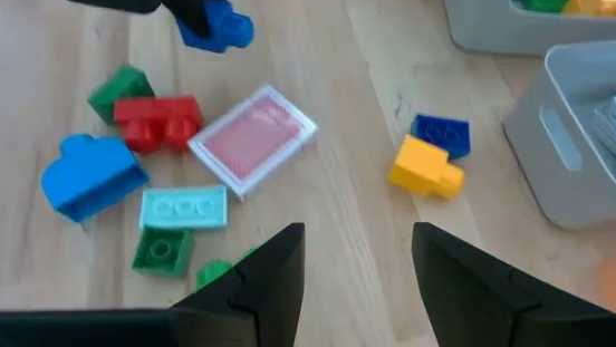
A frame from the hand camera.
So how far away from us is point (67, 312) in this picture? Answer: Around 3.6 cm
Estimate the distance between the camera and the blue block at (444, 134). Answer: Around 30.8 cm
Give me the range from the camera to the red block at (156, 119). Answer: Around 30.0 cm
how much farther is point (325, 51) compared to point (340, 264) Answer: Around 10.0 cm
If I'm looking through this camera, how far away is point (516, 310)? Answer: Around 5.6 cm
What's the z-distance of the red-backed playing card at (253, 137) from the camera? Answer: Around 30.7 cm
